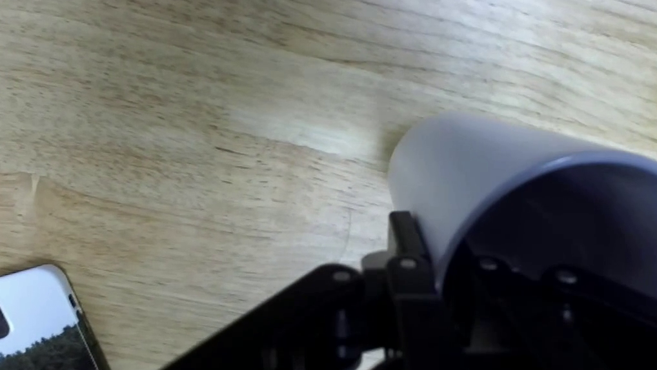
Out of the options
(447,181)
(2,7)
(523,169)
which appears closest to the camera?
(523,169)

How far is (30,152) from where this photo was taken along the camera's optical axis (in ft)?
0.901

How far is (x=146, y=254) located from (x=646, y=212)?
258mm

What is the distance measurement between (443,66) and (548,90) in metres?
0.065

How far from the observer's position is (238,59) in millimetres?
266

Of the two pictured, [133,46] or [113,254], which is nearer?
[133,46]

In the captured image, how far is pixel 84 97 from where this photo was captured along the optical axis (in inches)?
10.55

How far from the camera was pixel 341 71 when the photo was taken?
0.269m

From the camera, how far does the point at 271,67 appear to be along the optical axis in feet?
0.877

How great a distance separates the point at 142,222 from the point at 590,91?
10.91 inches

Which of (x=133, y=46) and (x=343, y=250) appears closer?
(x=133, y=46)

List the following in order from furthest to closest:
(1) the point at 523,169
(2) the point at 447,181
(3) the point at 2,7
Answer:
(3) the point at 2,7 > (2) the point at 447,181 > (1) the point at 523,169

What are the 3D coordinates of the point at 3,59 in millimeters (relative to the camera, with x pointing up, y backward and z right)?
(68, -262, -176)

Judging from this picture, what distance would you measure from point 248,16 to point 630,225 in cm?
20.7

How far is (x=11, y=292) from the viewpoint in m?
0.285

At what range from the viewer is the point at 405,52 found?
0.878 ft

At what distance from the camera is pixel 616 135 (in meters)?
0.283

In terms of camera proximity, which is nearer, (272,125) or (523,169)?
(523,169)

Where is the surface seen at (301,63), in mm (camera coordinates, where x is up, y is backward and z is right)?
(68, -267, -15)

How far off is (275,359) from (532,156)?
84mm

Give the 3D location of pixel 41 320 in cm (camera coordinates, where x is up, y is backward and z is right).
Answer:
(-8.2, -29.0, -17.4)

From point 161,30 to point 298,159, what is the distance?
0.337 feet

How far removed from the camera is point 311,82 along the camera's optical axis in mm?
270
